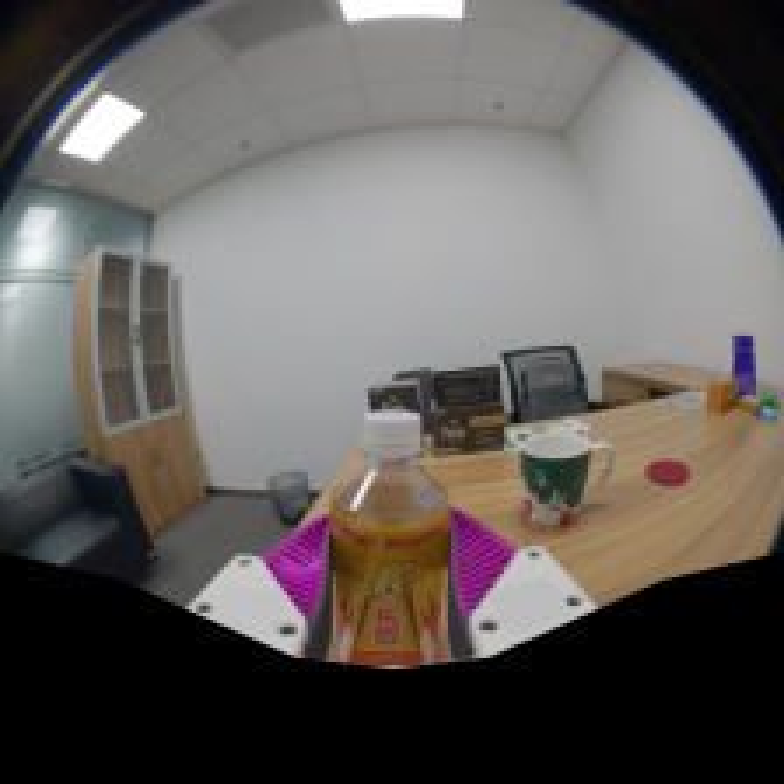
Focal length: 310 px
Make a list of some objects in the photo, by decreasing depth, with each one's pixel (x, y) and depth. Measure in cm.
1. black trash can: [288, 491], 160.3 cm
2. black mesh office chair: [547, 383], 125.3 cm
3. dark brown box: [404, 397], 59.1 cm
4. dark brown box: [460, 428], 57.5 cm
5. dark brown box: [474, 386], 56.3 cm
6. green white mug: [551, 463], 27.8 cm

